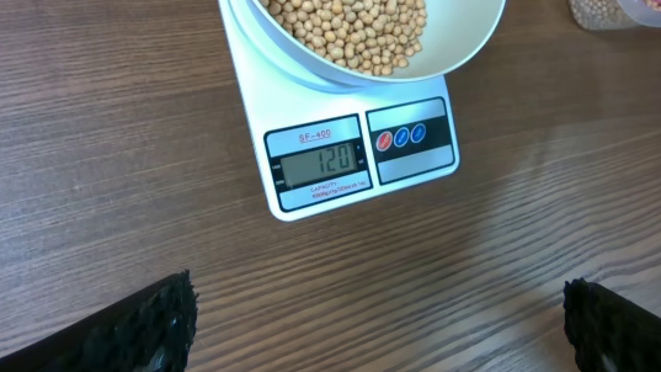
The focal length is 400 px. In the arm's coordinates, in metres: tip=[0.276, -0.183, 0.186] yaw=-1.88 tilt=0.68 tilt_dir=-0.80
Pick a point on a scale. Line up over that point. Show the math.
Scale: at (352, 143)
Going straight down, the gripper lands at: (285, 239)
Gap right in the picture: about 0.041 m
Gap up in the picture: about 0.068 m
Picture right, in the arm's axes = (cos(yaw), sin(yaw)) = (cos(-1.88), sin(-1.88)) = (-0.304, -0.953)
Picture up, in the arm's axes = (-sin(yaw), cos(yaw)) = (0.953, -0.304)
Move = gap right * picture right + gap up * picture up = 0.041 * (-0.304, -0.953) + 0.068 * (0.953, -0.304) = (0.052, -0.060) m
Goal = tip + move = (0.276, -0.183) + (0.052, -0.060) = (0.328, -0.243) m
Length of the move = sqrt(0.052^2 + (-0.060)^2) = 0.079 m
Lined up to begin with (within 0.02 m)? 0.079 >= 0.02, so no
